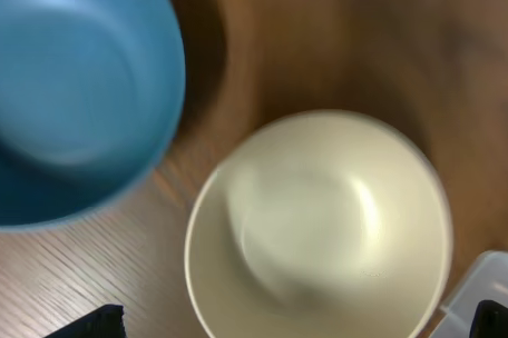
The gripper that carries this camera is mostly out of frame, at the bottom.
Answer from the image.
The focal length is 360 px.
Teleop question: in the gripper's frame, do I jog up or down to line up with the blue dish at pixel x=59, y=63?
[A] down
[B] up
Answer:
B
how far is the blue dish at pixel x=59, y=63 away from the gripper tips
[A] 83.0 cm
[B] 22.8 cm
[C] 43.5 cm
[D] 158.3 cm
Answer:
B
